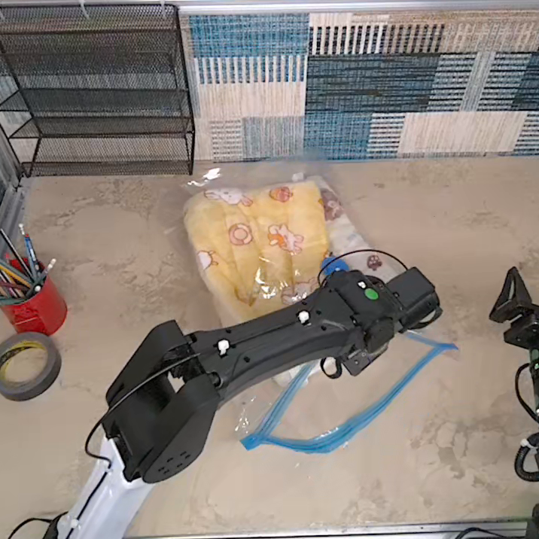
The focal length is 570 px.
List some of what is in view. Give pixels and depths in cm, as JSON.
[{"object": "black wire mesh shelf", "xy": [68, 85], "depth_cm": 110.7}, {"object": "red pencil cup", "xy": [50, 312], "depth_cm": 96.5}]
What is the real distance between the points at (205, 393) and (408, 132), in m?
0.881
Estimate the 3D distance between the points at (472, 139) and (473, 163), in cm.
5.2
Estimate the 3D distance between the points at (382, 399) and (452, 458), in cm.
13.2
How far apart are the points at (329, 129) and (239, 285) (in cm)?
43.9
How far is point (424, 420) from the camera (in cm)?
88.2
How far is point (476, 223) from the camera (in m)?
1.126
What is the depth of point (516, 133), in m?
1.224
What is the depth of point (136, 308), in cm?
101.5
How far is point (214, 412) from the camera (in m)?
0.481
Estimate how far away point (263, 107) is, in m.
1.163
